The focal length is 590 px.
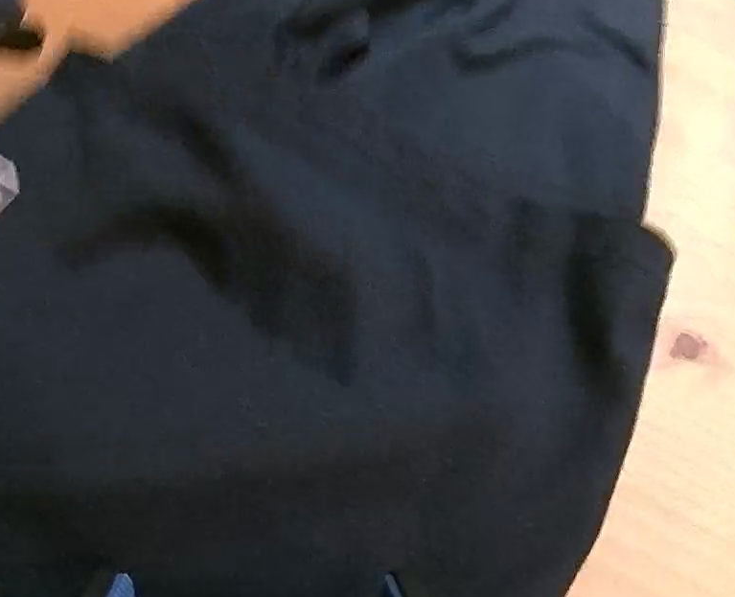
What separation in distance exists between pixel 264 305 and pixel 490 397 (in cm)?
5.7

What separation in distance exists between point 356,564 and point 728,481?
109 millimetres

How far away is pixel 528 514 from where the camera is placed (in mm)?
121

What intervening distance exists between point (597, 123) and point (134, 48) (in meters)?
0.17

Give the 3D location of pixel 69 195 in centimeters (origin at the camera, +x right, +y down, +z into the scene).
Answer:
(-8.5, -3.4, 15.7)

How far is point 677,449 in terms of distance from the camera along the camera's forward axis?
5.59 inches

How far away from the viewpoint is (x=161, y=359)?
0.13m

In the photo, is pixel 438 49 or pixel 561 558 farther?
pixel 438 49

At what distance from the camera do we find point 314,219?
15.0 cm

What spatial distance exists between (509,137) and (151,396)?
5.24 inches

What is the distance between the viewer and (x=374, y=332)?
0.14 metres

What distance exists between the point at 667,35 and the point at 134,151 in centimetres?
27.6

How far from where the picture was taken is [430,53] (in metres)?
0.20

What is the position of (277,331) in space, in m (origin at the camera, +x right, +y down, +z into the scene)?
(-0.021, 0.008, 0.137)

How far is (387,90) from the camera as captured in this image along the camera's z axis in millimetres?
187

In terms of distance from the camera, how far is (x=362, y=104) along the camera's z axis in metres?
0.18

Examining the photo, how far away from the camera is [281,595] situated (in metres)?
0.11

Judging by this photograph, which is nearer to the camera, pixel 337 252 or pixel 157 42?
pixel 337 252

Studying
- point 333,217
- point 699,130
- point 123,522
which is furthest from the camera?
point 699,130

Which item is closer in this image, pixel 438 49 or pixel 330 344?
pixel 330 344

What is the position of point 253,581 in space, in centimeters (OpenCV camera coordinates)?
(-2.2, 5.6, 10.7)

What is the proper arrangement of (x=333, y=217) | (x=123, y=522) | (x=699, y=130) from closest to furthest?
(x=123, y=522) < (x=333, y=217) < (x=699, y=130)

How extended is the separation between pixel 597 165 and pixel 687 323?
57mm
